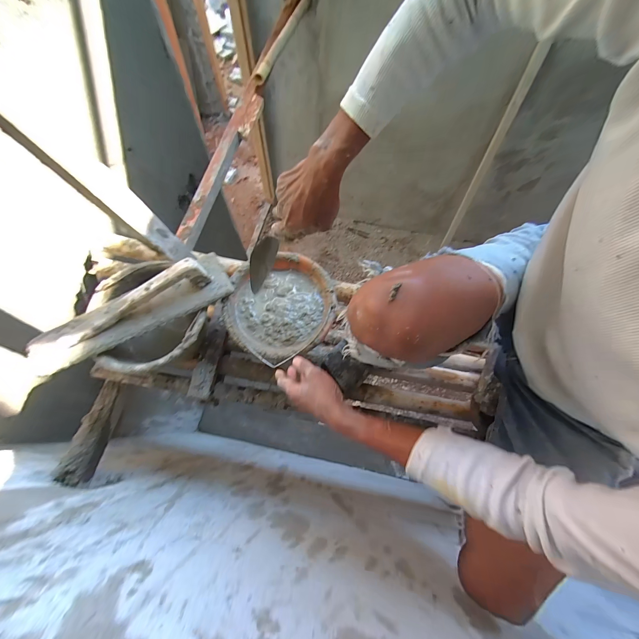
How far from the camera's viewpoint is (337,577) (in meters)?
0.509

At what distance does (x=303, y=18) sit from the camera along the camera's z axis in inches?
74.77

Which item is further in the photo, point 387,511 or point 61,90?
point 387,511

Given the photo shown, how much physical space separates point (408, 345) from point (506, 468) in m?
0.209

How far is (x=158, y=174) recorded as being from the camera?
138.6 cm

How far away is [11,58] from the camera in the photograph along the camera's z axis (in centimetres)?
64.9

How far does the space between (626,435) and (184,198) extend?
5.885 feet

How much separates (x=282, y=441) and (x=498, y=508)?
7.312 ft

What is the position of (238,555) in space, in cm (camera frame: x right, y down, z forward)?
(-14.7, 43.0, 50.6)

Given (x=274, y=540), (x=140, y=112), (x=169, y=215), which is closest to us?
(x=274, y=540)

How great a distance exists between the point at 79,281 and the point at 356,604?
118.0 cm

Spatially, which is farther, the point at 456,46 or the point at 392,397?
the point at 392,397

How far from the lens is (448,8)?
28.0 centimetres

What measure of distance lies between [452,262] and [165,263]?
2.028 feet

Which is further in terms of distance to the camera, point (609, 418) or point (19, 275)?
point (19, 275)

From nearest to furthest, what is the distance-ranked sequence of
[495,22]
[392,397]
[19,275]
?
[495,22]
[392,397]
[19,275]

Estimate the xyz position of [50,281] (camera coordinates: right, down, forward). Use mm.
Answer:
(-877, -124, 909)

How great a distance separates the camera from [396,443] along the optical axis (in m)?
0.395

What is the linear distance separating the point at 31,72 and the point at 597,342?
1235 millimetres

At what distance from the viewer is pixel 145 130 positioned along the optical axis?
1.246 metres

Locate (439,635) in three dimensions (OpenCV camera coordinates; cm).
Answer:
(17.8, 46.9, 41.3)

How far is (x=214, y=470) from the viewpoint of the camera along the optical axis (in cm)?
111.6

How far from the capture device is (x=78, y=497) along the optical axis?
59.2cm
